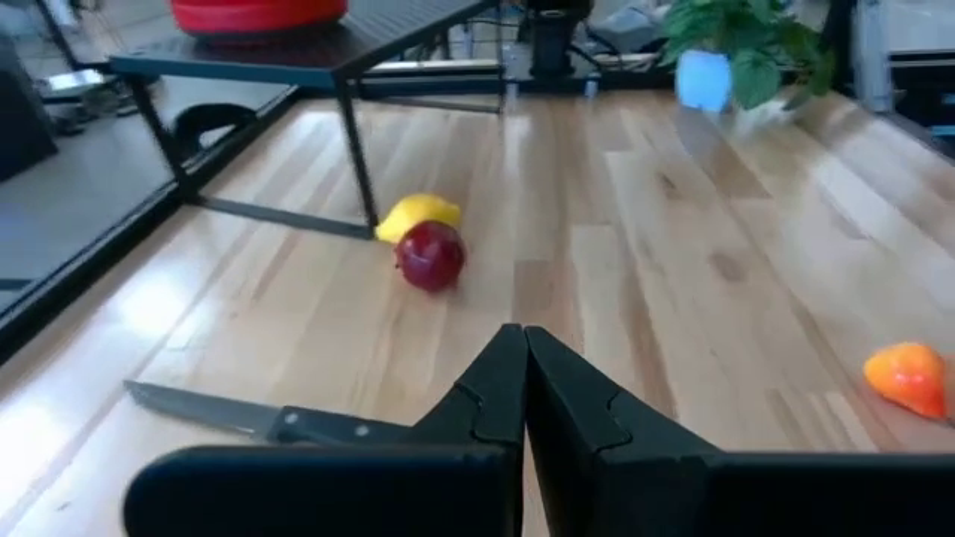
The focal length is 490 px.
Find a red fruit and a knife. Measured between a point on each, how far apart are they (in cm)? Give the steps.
Red fruit: pixel (429, 251), depth ~ 32.3 cm
Knife: pixel (273, 424), depth ~ 24.7 cm
Gap across the image ~ 11.7 cm
Depth gap = 32.3 - 24.7 = 7.6 cm
Distance = sqrt(gap across the image**2 + depth gap**2) = sqrt(11.7**2 + 7.6**2) = 14.0 cm
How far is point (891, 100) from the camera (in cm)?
57.4
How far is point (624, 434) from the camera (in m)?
0.06
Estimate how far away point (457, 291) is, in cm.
34.1
